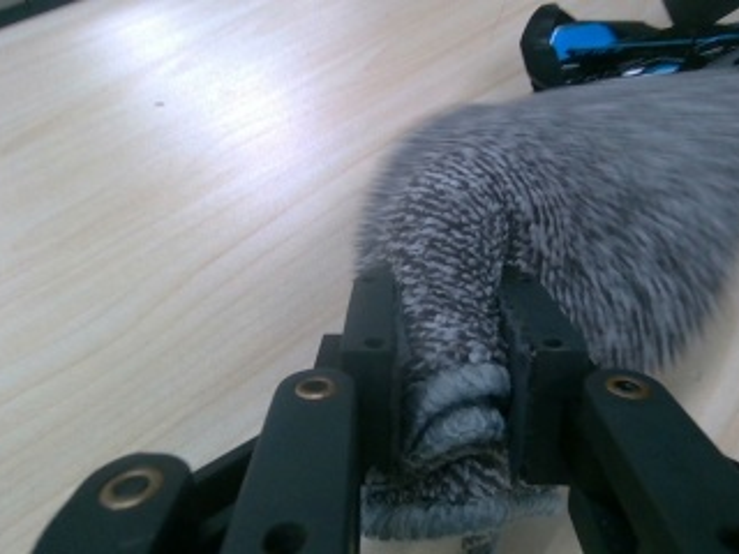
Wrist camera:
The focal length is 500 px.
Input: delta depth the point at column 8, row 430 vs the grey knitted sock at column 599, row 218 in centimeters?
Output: Measured from the camera, the point at column 8, row 430 sits behind the grey knitted sock at column 599, row 218 by 5.1cm.
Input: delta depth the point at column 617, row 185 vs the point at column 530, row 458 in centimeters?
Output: Measured from the camera, the point at column 617, row 185 sits behind the point at column 530, row 458 by 2.3cm.
